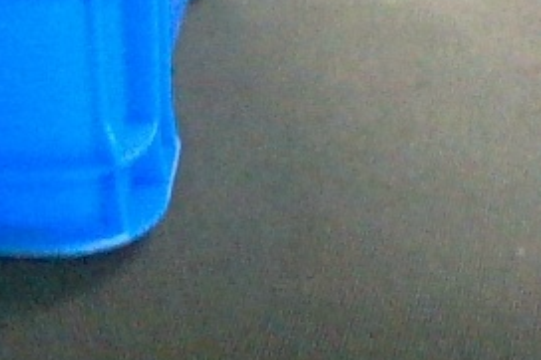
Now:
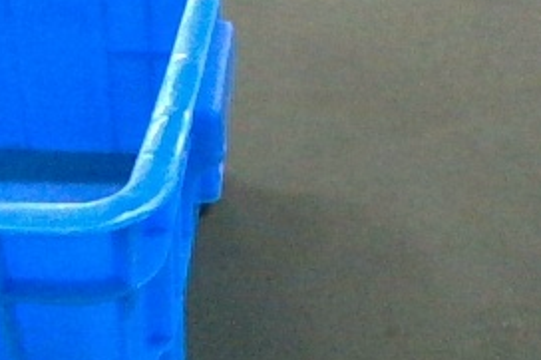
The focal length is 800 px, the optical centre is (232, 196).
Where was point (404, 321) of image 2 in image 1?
[436, 77]
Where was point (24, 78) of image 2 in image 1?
out of view
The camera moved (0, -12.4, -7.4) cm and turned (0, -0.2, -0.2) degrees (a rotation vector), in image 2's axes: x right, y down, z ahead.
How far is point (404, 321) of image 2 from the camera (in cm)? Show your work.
Same point in image 1: (436, 77)
Lens distortion: small
Corrected for the turn = (436, 77) rotated by (0, 0.2, 0.2) degrees = (439, 78)
Disparity in y = 78 - 321 = -243 px
Pixels from centre = 78 - 196 = -118 px
Depth = (focal length * move down - pixels from centre * move ahead) / disparity = (800 * (-12.4) - (-118) * (-7.4)) / (-243) = (-9920 - 873.2) / (-243) = -10793.2 / (-243) = 44.4 cm
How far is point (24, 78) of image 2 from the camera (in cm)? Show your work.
Same point in image 1: out of view, so can't triangulate
Depth: about 54.2 cm
